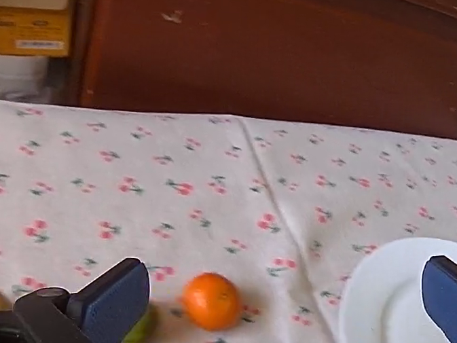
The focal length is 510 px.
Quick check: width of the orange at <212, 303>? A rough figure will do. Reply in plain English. The breadth of the orange at <212, 303> is about 3 cm.
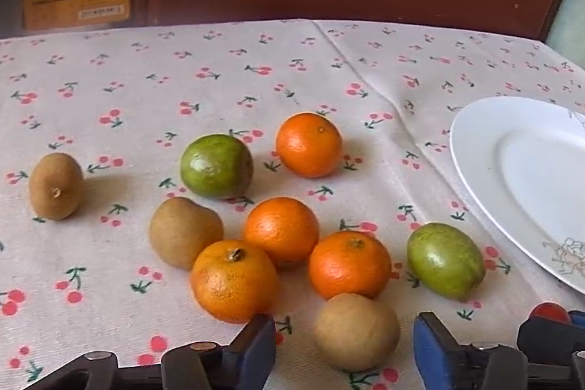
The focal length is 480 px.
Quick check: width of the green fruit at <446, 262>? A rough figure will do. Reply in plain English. The breadth of the green fruit at <446, 262> is about 3 cm.
